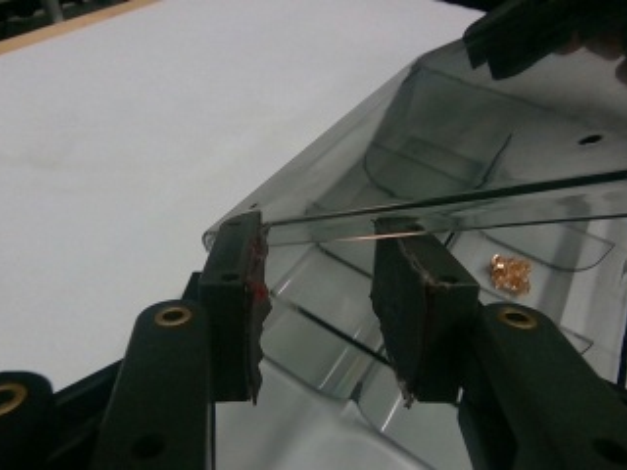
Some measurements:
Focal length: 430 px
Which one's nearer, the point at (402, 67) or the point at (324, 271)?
the point at (324, 271)
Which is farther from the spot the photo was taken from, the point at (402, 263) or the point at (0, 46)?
the point at (0, 46)
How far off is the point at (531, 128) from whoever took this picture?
0.238 metres
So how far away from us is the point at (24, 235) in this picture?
0.192 metres
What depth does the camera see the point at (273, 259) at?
0.195 metres
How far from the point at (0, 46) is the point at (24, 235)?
0.284 metres
